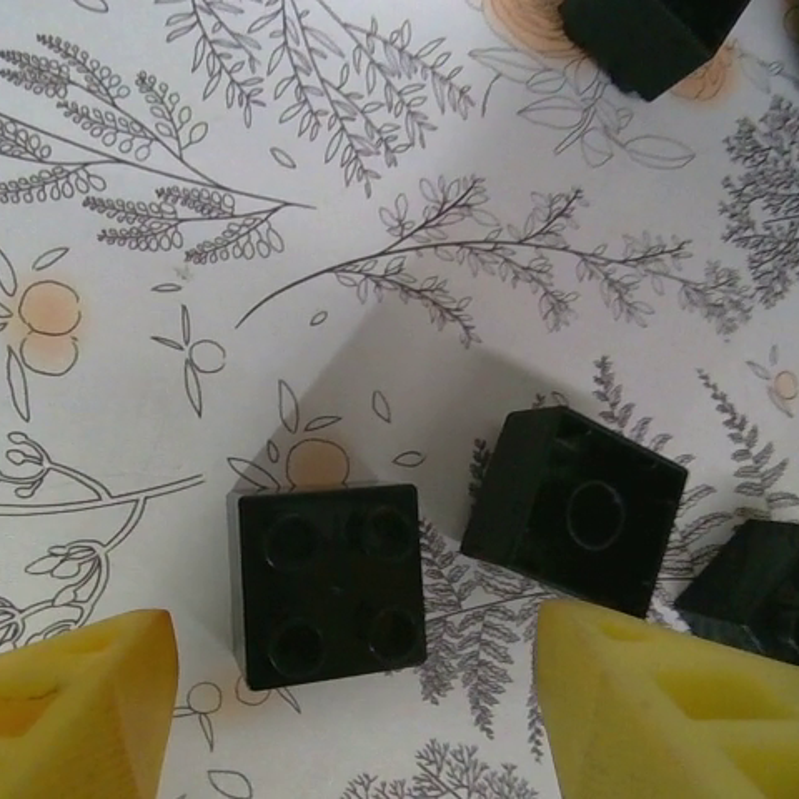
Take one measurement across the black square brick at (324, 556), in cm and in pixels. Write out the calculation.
Actual span ≈ 3.1 cm
Edges: (321, 490), (332, 677)
Apparent span = sqrt((332 - 321)^2 + (677 - 490)^2) = 187 px
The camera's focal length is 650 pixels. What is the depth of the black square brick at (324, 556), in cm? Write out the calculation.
Depth = focal length * actual span / apparent span = 650 * 3.1 / 187 = 10.8 cm
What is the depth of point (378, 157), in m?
0.139
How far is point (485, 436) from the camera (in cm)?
14.0
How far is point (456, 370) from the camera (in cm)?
14.0
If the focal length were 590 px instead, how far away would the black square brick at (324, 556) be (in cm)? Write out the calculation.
Depth = focal length * actual span / apparent span = 590 * 3.1 / 187 = 9.8 cm
